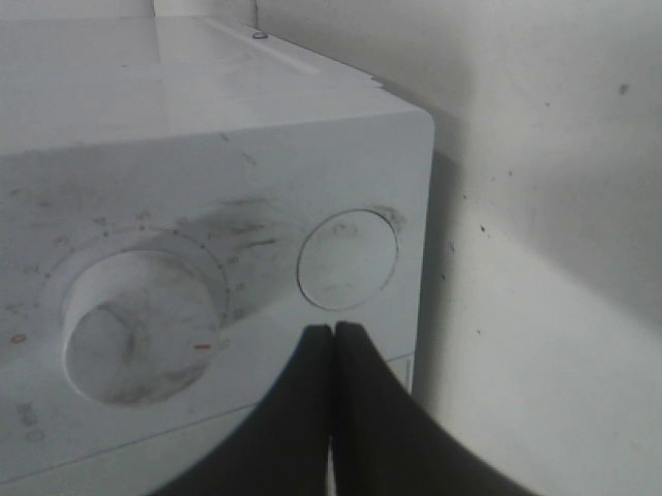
[request] For the log: distance between the spot at (260, 127) and the spot at (171, 382) (m)? Leave out the unit.
[reply] 0.071
[request] From this vantage point, how far off is the spot at (539, 43) (m)? Leave out the unit.
[reply] 0.141
[request] Determine whether the spot at (507, 246) or the spot at (96, 213) is closer to the camera.
[reply] spot at (96, 213)
[request] From the camera, how far is the spot at (260, 127) (m)? Leave out the unit.
[reply] 0.137
